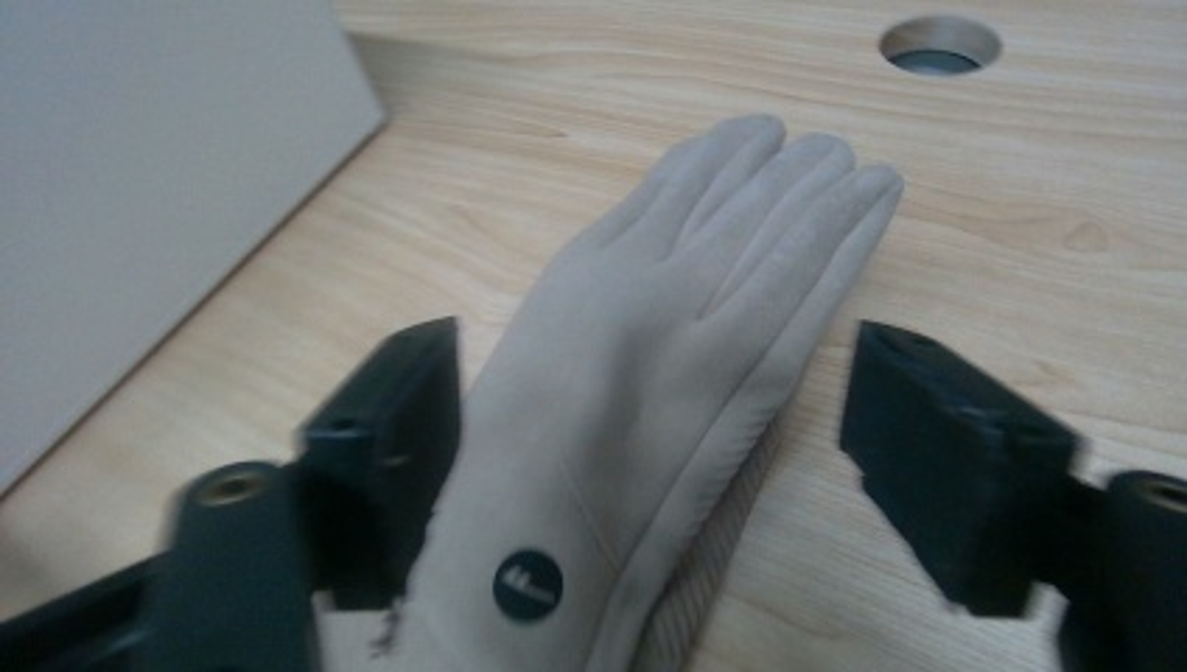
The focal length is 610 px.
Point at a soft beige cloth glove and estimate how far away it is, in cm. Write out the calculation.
Location: (636, 385)
Opposite edges: (504, 334), (735, 472)
Span in pixels = √((735 - 504)² + (472 - 334)²) = 269 px
Real span ≈ 7.2 cm
Depth = focal length × real span / span in pixels = 610 × 7.2 / 269 = 16.3 cm
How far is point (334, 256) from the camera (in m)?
0.26
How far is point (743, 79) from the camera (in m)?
0.28
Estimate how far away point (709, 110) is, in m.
0.28
